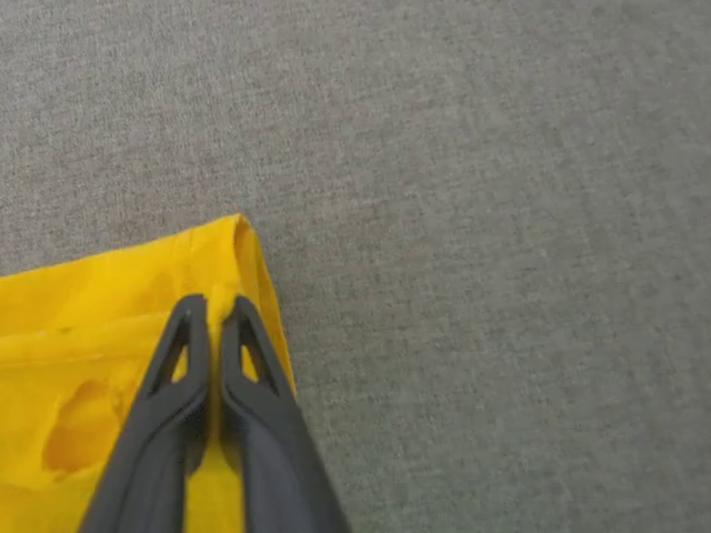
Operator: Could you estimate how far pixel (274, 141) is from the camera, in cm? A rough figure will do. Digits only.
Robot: 17
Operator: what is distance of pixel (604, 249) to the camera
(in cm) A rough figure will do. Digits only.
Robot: 17
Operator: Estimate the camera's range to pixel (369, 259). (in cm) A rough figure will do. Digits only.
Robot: 16
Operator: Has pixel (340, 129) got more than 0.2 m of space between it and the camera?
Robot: nope
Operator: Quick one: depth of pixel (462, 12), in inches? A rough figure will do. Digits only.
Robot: 8
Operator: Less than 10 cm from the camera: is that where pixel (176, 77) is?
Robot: nope
